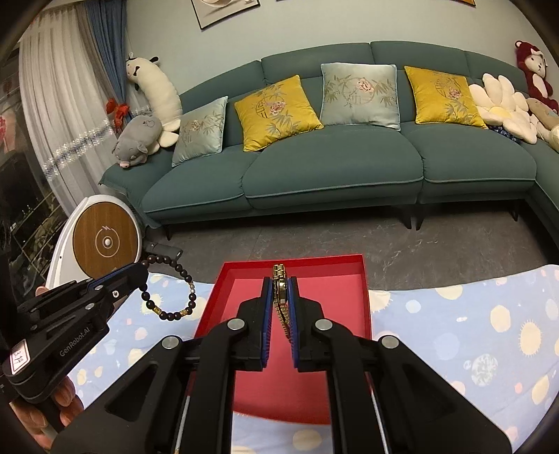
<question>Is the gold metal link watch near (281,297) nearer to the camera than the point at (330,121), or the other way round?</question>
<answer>gold metal link watch near (281,297)</answer>
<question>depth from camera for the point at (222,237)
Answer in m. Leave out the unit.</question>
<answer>1.193</answer>
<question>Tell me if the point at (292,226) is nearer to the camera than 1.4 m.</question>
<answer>yes</answer>
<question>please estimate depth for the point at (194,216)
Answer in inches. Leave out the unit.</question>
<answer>39.9</answer>
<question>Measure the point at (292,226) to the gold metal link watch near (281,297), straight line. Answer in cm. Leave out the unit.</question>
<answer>98.7</answer>
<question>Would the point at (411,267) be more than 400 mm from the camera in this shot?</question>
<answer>yes</answer>
